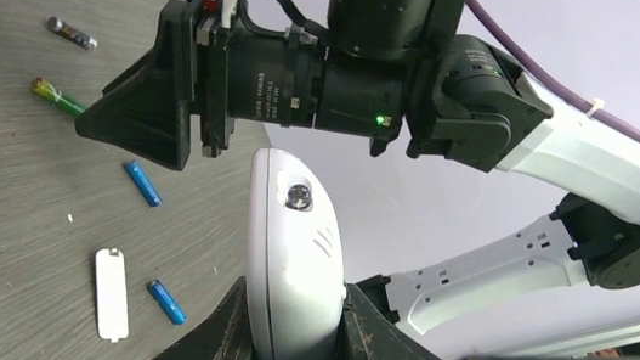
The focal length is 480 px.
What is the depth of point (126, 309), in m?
0.34
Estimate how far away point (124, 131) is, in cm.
30.5
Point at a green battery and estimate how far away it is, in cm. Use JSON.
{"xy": [67, 103], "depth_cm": 33.7}
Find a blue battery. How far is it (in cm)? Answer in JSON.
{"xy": [158, 292], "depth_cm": 37.1}
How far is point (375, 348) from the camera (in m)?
0.09
